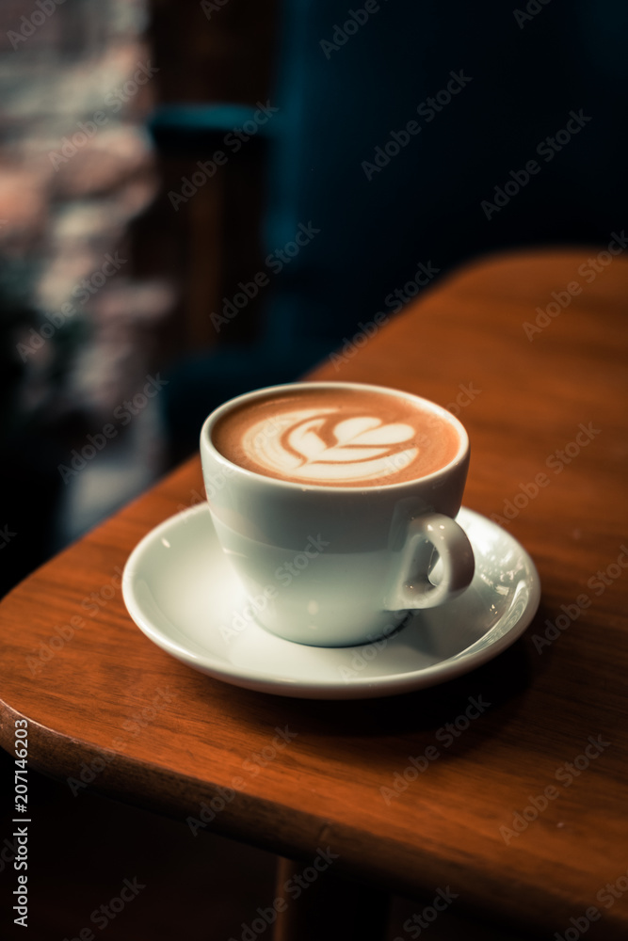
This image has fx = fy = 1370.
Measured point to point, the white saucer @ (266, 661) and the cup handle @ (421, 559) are 6.4 centimetres apart.
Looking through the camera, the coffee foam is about 51.1 centimetres away.
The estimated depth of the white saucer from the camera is 47.1 centimetres.
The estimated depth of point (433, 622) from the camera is 49.5 centimetres.
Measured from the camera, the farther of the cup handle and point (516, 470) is point (516, 470).
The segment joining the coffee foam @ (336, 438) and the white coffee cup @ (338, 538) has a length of 5.9 centimetres.
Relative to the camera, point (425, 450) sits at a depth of 50.0 centimetres.
